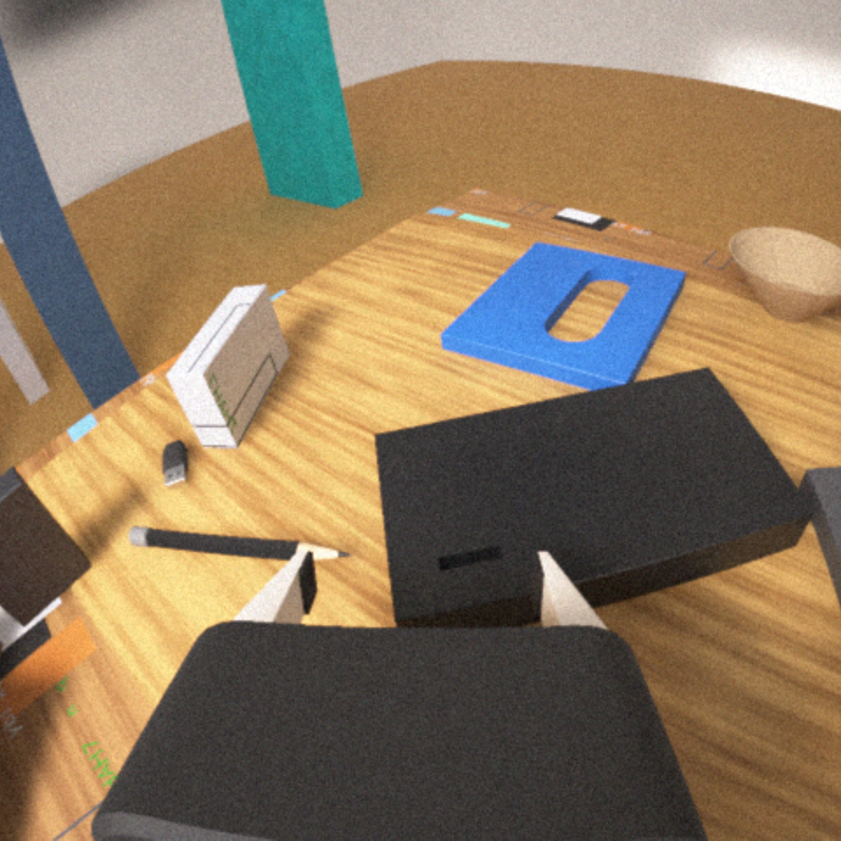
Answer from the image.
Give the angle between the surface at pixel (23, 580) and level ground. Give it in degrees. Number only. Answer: 90
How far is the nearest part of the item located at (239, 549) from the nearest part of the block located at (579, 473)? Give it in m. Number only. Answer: 0.018
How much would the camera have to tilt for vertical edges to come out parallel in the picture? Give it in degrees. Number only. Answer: 42
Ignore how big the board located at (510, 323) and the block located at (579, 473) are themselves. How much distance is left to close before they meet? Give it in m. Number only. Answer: 0.013
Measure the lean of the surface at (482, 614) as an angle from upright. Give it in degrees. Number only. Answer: 1
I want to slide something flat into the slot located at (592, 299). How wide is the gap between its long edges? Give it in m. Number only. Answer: 0.034
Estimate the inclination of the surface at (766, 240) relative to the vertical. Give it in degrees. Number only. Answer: 33
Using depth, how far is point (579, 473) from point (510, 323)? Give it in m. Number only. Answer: 0.136
